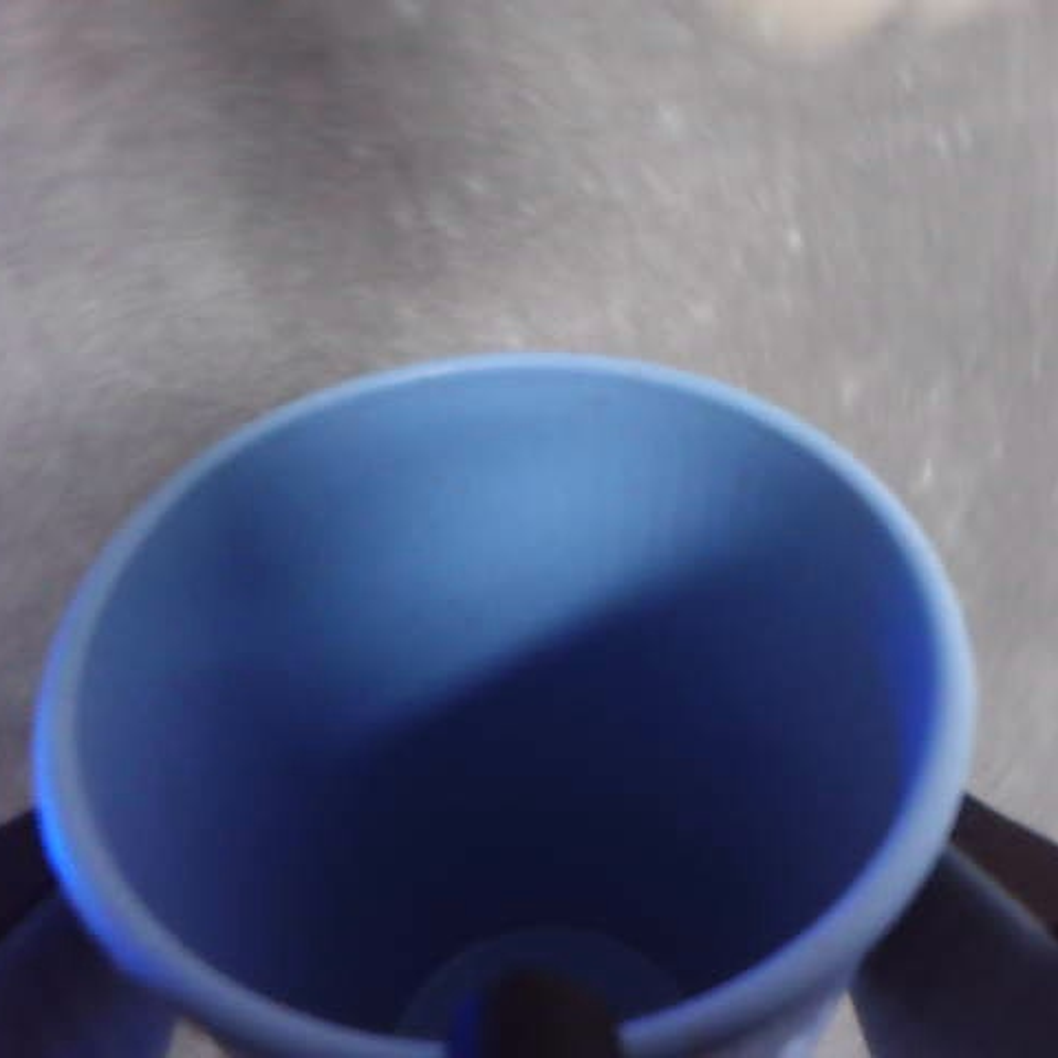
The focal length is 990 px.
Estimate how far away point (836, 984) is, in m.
0.07
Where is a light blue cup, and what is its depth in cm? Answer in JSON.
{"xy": [497, 662], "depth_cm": 12.5}
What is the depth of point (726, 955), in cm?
12.8
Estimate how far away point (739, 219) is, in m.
0.36
